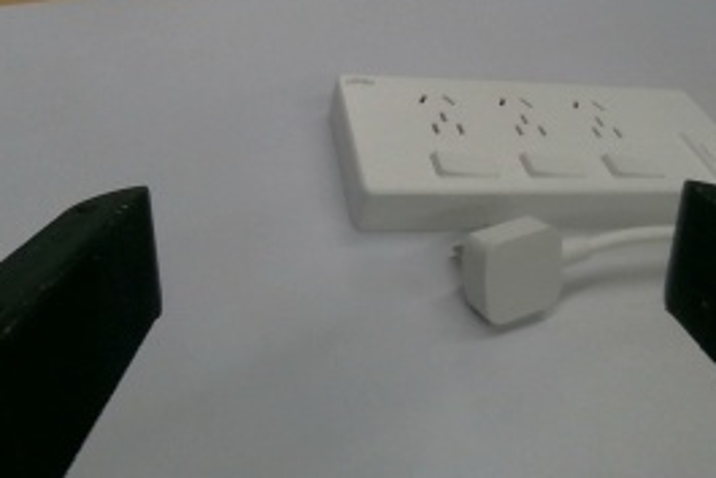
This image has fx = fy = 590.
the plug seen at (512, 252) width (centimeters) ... 4.0
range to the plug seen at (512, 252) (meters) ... 0.220
